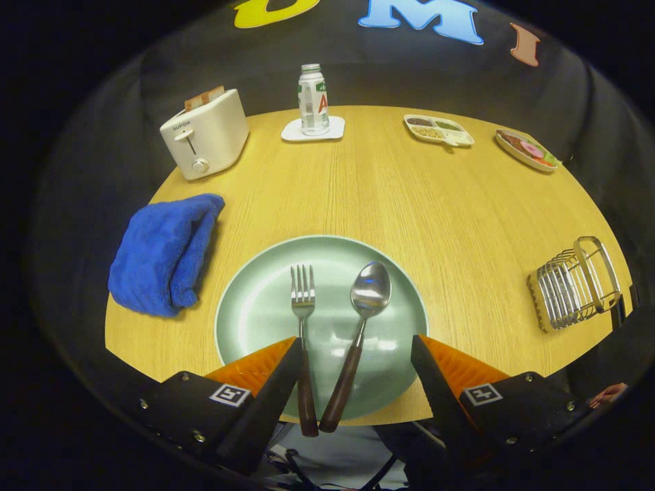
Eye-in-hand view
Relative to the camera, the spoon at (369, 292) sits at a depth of 20 cm.
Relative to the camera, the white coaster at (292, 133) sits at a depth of 41 cm.
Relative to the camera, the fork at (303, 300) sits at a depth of 21 cm.
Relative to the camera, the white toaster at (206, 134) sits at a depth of 26 cm.
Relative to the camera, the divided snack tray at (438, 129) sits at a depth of 39 cm.
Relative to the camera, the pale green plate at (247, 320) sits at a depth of 20 cm.
